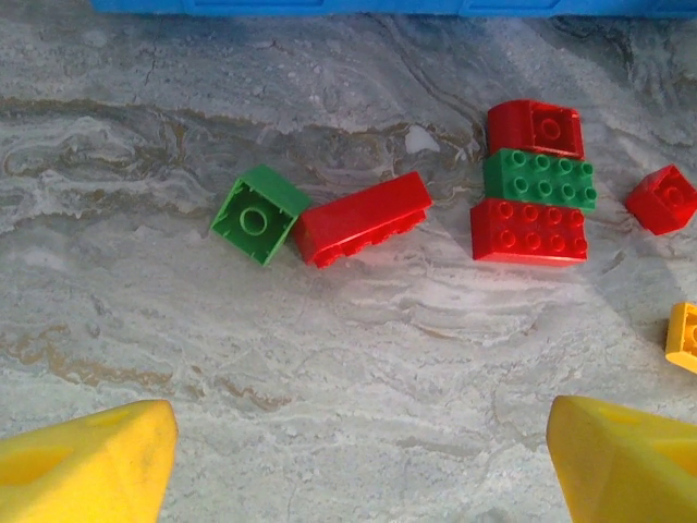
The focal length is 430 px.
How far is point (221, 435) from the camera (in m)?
0.191
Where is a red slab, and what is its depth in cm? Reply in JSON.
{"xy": [529, 229], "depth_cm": 23.7}
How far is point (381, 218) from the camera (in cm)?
20.1
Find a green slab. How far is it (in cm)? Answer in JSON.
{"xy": [540, 180], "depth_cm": 24.8}
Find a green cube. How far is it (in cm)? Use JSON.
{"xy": [259, 213], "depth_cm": 19.4}
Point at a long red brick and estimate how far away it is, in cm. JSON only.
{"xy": [363, 218], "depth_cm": 19.8}
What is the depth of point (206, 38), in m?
0.231
